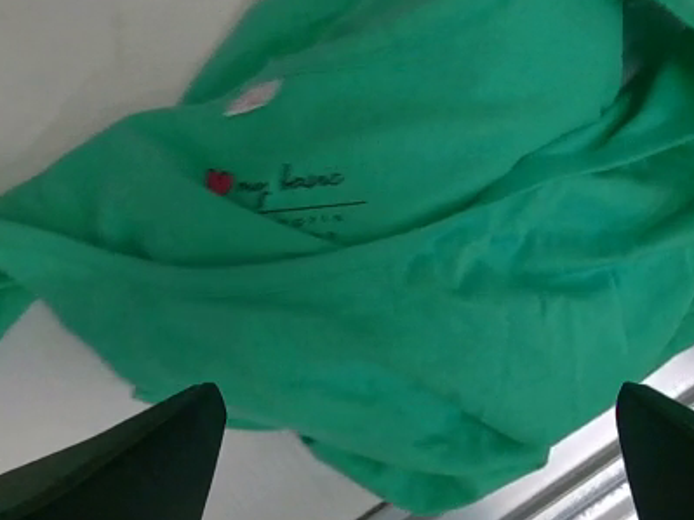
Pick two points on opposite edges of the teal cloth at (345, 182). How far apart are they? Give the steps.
Physical size ≈ 22.1 cm
Edges: (261, 2), (490, 492)
Apparent size = √((490 − 261)² + (492 − 2)²) = 541 px
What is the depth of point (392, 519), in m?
0.33
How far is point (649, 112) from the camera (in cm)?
26.8
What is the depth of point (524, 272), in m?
0.26
